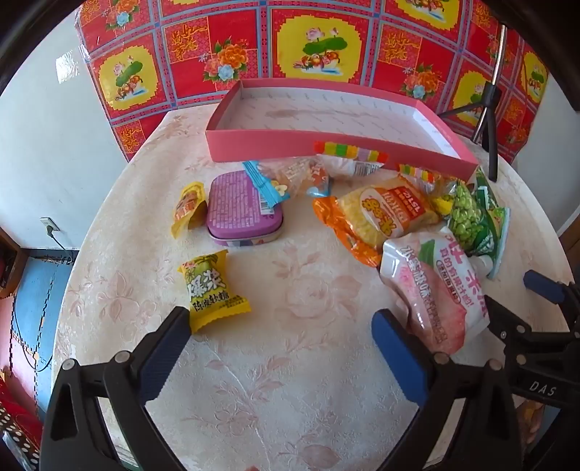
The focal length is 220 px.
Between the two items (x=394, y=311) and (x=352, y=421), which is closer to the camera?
(x=352, y=421)

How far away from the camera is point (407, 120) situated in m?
0.253

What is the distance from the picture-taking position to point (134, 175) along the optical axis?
0.177 meters

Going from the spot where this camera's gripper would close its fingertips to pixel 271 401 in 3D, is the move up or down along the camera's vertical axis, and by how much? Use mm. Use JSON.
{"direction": "down", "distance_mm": 41}

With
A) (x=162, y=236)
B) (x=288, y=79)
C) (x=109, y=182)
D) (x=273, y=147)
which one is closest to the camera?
(x=162, y=236)

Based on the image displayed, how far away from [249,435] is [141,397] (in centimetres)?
5.9

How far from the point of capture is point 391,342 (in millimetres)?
82

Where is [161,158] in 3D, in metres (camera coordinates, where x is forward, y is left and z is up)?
(0.191, 0.123, 0.091)

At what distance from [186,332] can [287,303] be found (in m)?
0.055

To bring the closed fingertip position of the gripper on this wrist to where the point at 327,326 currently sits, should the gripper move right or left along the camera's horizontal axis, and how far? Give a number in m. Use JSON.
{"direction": "right", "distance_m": 0.025}

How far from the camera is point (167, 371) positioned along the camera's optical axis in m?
0.075

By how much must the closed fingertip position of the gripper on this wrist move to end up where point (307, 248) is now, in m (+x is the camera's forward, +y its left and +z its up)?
(0.006, -0.017, 0.034)

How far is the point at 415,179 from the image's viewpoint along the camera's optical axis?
0.505 feet

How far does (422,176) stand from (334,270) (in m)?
0.108

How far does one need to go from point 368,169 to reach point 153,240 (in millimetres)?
160

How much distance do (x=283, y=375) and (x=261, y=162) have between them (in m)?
0.134

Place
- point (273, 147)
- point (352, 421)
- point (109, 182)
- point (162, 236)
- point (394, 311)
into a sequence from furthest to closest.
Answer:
point (109, 182) → point (273, 147) → point (162, 236) → point (394, 311) → point (352, 421)

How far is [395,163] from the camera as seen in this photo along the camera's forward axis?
0.174 meters

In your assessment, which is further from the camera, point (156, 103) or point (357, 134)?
point (156, 103)

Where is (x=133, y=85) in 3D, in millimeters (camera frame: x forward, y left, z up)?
(220, 232, 255)

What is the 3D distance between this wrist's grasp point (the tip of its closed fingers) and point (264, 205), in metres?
0.061

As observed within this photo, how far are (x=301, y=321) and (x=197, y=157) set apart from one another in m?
0.173

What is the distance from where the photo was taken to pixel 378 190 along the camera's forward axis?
129mm

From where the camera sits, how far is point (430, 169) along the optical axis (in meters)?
0.172

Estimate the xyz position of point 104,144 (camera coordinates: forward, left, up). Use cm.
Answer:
(30.6, 35.8, 20.8)

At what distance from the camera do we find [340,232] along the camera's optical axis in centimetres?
12.2

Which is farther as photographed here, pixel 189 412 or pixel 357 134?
pixel 357 134
